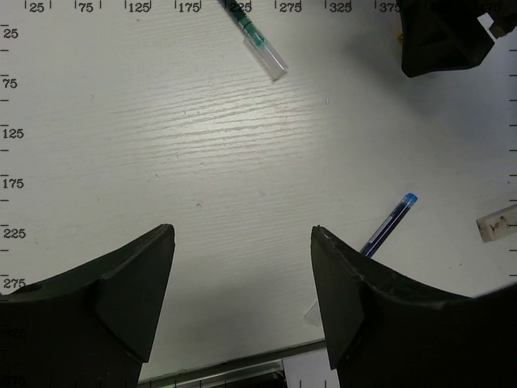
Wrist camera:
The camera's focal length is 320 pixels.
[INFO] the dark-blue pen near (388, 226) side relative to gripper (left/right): Right
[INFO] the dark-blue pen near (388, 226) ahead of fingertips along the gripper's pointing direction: 74 mm
